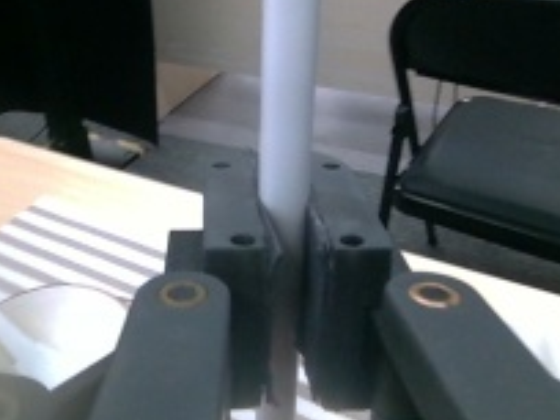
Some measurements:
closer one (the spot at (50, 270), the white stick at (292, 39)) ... the white stick at (292, 39)
